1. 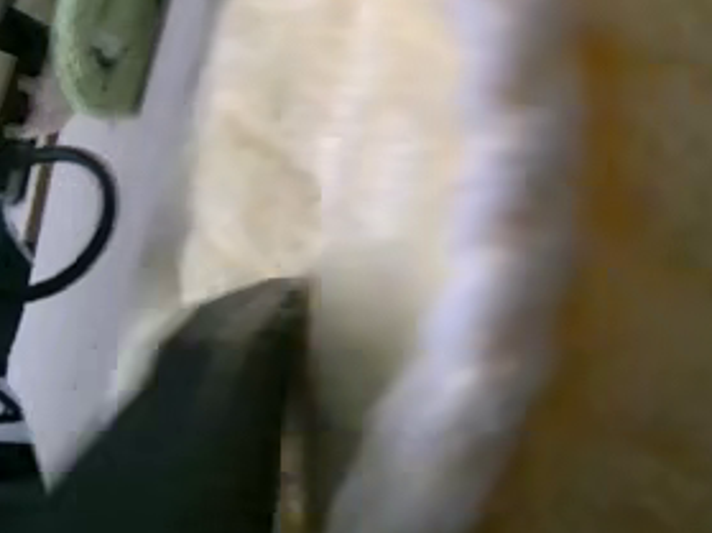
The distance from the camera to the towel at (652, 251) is 6 cm.
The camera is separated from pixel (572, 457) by 6 cm.
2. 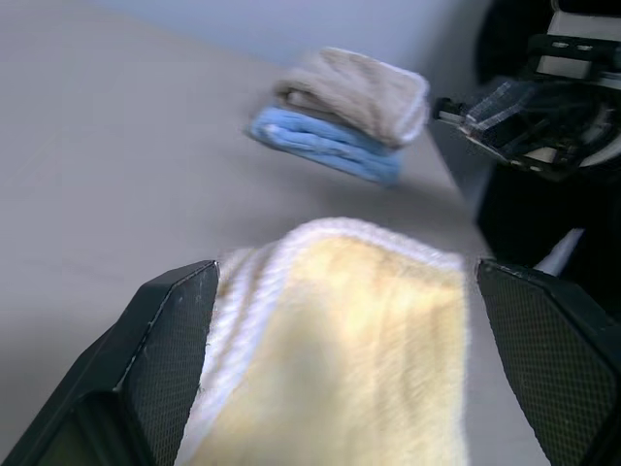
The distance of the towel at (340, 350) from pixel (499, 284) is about 9 cm.
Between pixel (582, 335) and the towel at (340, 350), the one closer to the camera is pixel (582, 335).
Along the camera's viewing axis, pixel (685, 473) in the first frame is 6 cm out.
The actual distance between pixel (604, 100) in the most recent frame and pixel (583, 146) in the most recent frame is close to 2 cm.
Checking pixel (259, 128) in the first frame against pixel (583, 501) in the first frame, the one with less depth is pixel (583, 501) in the first frame.
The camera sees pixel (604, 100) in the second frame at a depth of 17 cm.
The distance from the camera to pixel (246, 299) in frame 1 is 9 cm.
